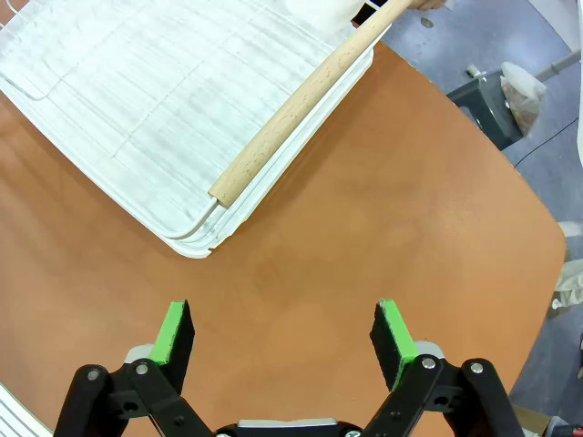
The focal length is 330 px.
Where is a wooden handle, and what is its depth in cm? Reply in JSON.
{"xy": [253, 157], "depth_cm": 17.7}
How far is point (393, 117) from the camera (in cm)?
35.5
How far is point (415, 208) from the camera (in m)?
0.35
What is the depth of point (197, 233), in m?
0.29
